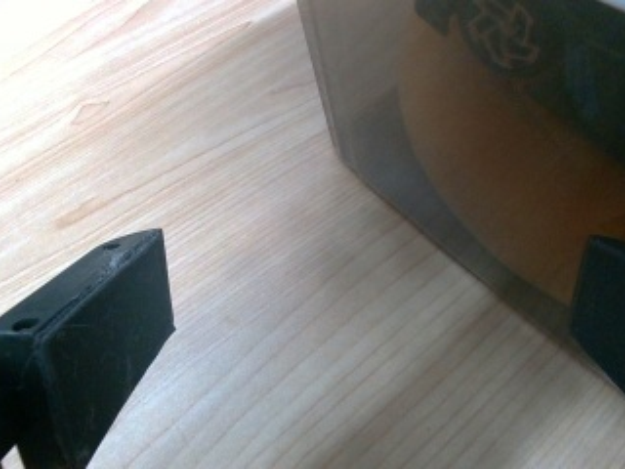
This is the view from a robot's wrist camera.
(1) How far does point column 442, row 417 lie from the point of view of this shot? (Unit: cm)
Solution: 13.7cm
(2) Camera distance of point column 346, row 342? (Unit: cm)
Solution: 15.2cm
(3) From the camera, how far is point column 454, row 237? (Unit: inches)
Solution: 6.1in
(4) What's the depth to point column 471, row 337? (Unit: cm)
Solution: 14.8cm
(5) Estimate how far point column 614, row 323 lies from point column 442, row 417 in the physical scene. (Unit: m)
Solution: 0.075m
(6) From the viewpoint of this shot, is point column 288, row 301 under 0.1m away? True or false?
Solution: false
